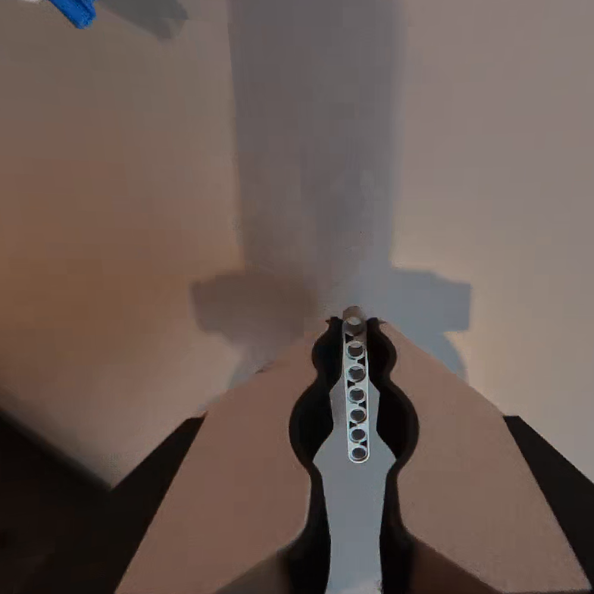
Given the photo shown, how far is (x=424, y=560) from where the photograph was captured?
6.2 centimetres

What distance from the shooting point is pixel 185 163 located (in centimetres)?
16.8

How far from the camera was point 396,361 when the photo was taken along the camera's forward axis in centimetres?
11.0

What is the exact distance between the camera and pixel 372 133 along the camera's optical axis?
0.517 feet

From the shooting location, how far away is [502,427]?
0.280 feet

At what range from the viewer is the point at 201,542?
0.226 feet

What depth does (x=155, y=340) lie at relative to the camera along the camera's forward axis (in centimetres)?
17.9

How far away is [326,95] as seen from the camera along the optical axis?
0.520ft

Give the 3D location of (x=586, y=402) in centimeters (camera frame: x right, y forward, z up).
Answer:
(10.7, 15.9, -3.9)

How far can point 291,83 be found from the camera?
0.523 feet
